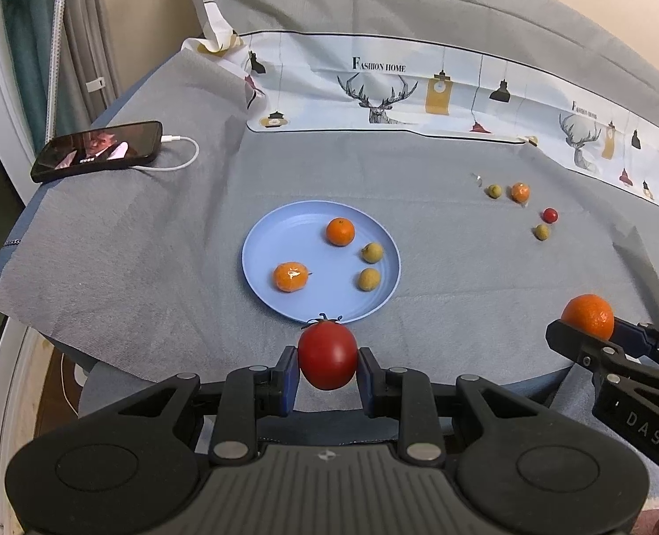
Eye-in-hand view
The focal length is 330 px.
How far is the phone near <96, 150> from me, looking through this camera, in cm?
The depth is 27.7 cm.
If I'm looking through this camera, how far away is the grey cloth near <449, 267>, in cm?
45.0 cm or so.
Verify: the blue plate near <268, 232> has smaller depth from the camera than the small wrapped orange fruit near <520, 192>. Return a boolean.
true
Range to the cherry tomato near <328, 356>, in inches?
Around 5.3 in.
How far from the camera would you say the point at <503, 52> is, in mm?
The camera is 584 mm from the point at <503, 52>.
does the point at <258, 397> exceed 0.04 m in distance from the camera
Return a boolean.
true
